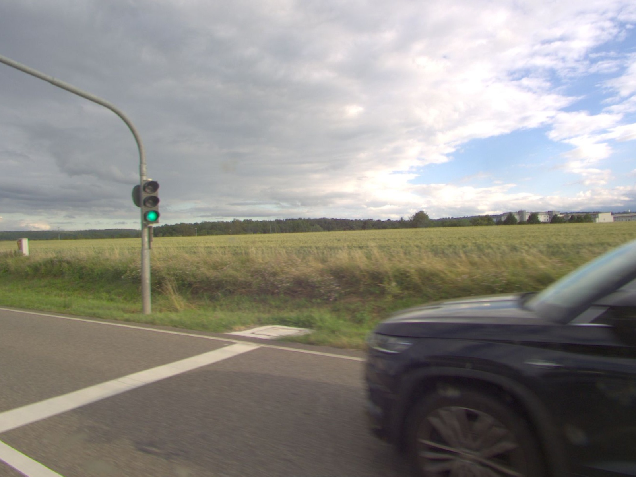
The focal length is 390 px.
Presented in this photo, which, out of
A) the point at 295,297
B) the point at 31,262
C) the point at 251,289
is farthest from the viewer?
the point at 31,262

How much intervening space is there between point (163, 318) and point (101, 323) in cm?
131

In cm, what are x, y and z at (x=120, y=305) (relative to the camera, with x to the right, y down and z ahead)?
(-595, 194, 1176)

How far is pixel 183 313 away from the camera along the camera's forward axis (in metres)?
9.69

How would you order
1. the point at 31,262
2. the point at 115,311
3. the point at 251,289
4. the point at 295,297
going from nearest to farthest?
the point at 115,311, the point at 295,297, the point at 251,289, the point at 31,262

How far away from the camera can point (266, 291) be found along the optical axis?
12.2 meters

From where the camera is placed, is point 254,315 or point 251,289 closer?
point 254,315

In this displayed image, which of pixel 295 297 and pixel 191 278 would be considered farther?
pixel 191 278

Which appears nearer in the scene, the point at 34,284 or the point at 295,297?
the point at 295,297

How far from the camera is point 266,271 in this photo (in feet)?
41.7

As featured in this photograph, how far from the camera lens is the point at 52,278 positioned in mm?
19919

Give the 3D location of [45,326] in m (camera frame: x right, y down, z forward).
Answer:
(-5.98, 1.86, 8.59)

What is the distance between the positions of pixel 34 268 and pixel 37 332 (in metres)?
17.1

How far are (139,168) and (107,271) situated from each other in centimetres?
947

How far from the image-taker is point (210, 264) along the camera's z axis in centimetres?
1479

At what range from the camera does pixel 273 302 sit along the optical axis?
11510 millimetres

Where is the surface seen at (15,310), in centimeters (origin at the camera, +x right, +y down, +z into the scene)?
(-866, 199, 1122)

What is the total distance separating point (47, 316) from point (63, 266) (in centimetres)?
1160

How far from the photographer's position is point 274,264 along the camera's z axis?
12.8 metres

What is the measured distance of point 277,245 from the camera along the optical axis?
22896 millimetres

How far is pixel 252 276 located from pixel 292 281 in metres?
1.87

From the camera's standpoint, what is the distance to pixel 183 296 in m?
13.8

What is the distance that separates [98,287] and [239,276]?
7967mm
